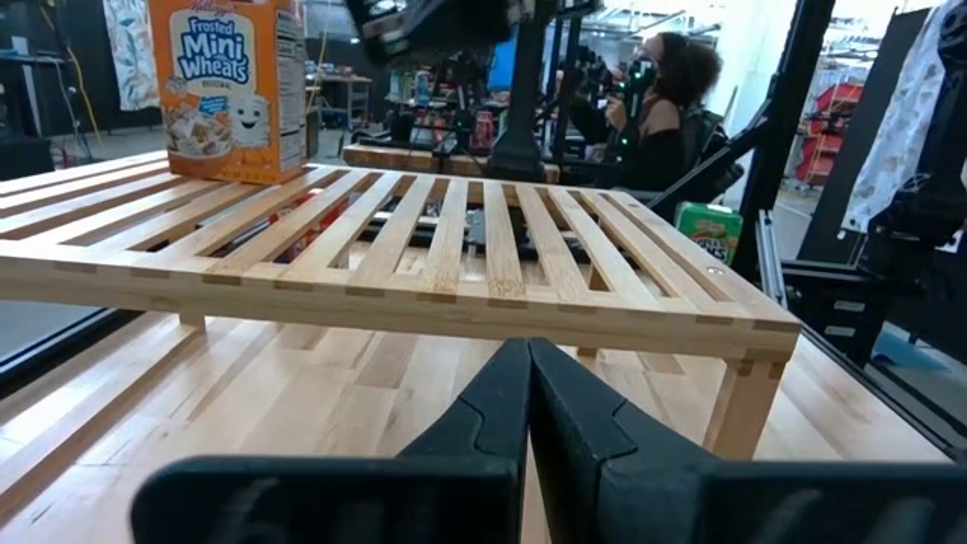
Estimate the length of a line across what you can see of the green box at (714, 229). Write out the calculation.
True size ≈ 8.9 cm
Edges: (677, 211), (738, 241)
Size in the image = √((738 − 677)² + (241 − 211)²) = 68 px
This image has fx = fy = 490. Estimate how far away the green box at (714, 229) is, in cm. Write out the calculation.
Distance = focal length × true size ÷ size in the image = 490 × 8.9 ÷ 68 = 64.1 cm
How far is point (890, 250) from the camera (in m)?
0.683
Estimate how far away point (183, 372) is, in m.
0.405
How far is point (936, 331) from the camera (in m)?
1.982
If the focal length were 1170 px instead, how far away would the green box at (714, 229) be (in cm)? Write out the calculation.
Distance = focal length × true size ÷ size in the image = 1170 × 8.9 ÷ 68 = 153.1 cm
